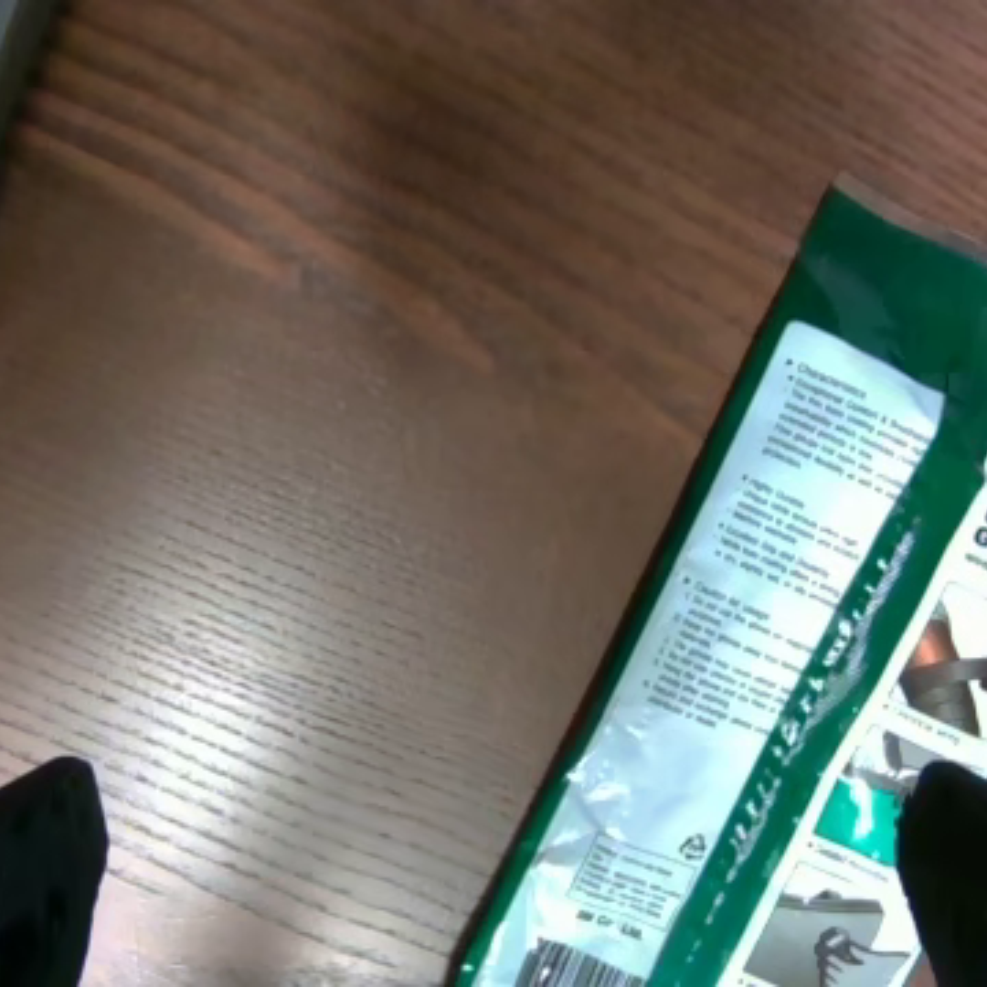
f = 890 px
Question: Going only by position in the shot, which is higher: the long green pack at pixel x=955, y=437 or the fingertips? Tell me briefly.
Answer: The long green pack at pixel x=955, y=437 is higher in the shot.

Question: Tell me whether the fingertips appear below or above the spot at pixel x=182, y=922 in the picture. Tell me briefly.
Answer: In the picture, the fingertips are above the spot at pixel x=182, y=922.

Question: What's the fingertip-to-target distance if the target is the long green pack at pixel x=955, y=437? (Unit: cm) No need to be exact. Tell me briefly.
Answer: Roughly 21 cm.

